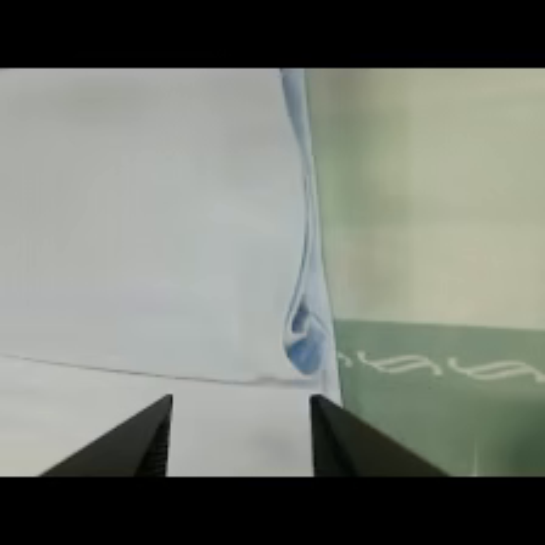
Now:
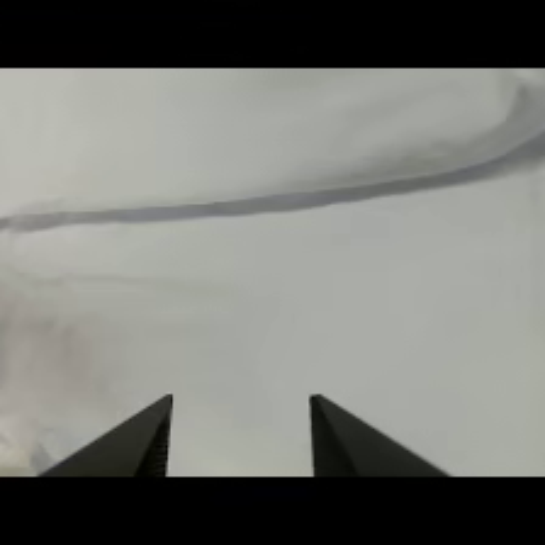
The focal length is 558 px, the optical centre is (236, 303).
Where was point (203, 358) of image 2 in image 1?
[47, 450]
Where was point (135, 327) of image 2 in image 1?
out of view
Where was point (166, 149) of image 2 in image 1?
out of view
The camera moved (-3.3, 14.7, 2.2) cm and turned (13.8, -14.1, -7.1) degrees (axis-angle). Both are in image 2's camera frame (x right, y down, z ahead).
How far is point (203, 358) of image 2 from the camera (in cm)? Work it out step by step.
Match in image 1: (47, 450)
Lens distortion: small
Without the rotation = (47, 450) rotated by (-13.8, 14.1, 7.1) degrees = (156, 575)
Shift in y = 575 − 358 = 217 px
Pixels from centre = 575 − 303 = 272 px
Depth = (focal length × move down − pixels from centre × move ahead) / shift = (558 × 14.7 − 272 × 2.2) / 217 = (8202.6 − 598.4) / 217 = 7604.2 / 217 = 35.0 cm
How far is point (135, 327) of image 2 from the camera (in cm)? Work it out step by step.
Match in image 1: out of view, so can't triangulate
Estimated depth ≈ 38.6 cm
